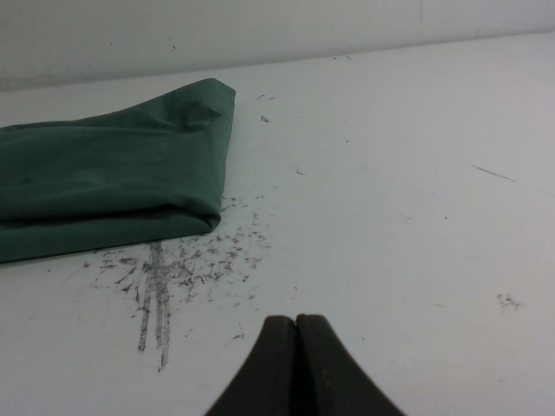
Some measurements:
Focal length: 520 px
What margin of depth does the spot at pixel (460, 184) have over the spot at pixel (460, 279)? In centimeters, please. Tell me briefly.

About 8.9 cm.

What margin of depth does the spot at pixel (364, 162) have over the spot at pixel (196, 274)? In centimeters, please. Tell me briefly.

About 10.8 cm.

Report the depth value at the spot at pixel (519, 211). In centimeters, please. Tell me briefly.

The depth is 37.8 cm.

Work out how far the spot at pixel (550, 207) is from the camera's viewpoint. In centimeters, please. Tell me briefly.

Somewhere near 37.8 cm.

